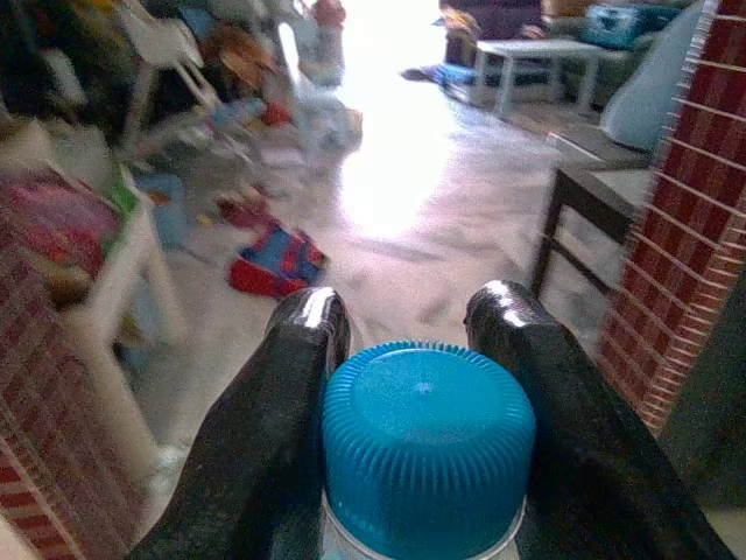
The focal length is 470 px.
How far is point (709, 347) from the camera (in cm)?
62.9
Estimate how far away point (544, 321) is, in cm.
7.7
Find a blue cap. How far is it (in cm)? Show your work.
Position in the image: (426, 440)
Edges: (323, 450), (532, 450)
Size in pixels = 532 - 323 = 209 px
Real size ~ 2.7 cm
Depth = focal length * real size / size in pixels = 470 * 2.7 / 209 = 6.1 cm
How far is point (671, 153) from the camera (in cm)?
63.4
